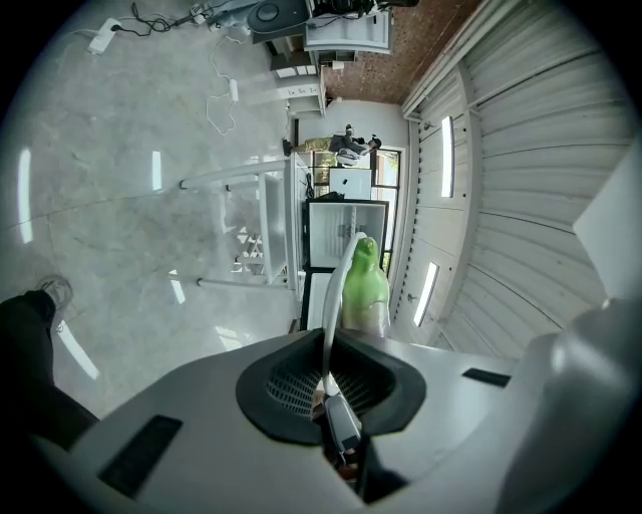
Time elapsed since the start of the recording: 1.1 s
Work out how far pixel x=272, y=307 is from the camera's viewpoint. Report lengths in m. Answer: 2.30
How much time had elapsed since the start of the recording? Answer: 1.1 seconds
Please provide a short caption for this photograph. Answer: A fisheye view, turned on its side, shows a gripper near a green and translucent object in a bright room.
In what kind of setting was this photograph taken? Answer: It was taken indoors, in a workspace with a glossy grey floor and a white panelled ceiling.
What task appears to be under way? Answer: Handling an object with a gripper
hey which is further back, the point at x=364, y=286 or pixel x=205, y=237 Answer: pixel x=205, y=237
